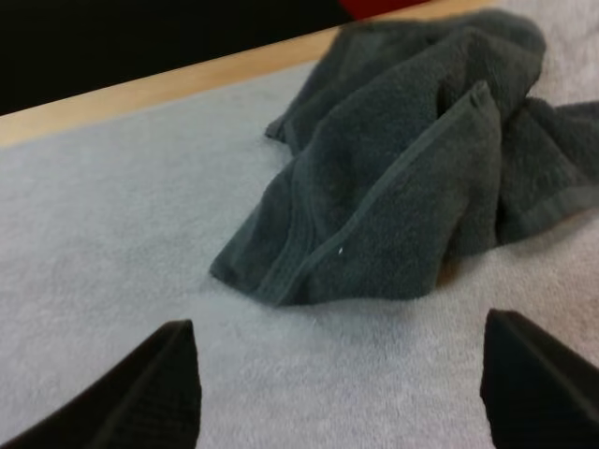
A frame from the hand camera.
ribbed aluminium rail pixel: not found
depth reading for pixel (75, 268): 476 millimeters
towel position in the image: (402, 187)
